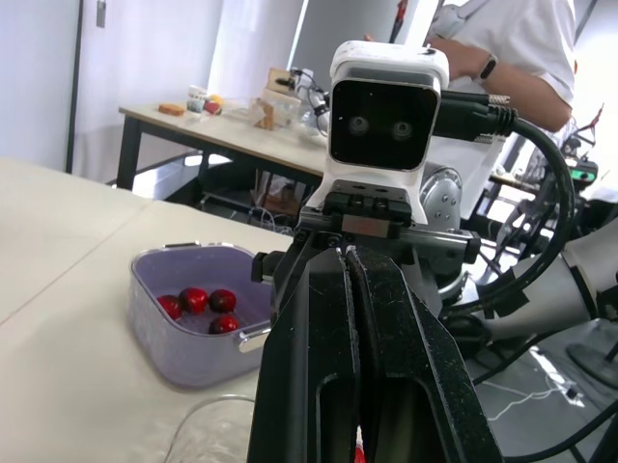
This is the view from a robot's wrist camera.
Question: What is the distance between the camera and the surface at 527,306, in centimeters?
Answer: The depth is 30.4 cm.

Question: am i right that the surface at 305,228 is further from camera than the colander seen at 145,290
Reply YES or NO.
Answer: NO

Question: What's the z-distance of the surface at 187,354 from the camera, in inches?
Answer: 12.4 in.

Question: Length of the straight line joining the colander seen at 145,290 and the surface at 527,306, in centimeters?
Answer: Close to 32.2 cm.

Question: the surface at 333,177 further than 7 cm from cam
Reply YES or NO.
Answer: YES

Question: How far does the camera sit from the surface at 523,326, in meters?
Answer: 0.306 m, roughly.

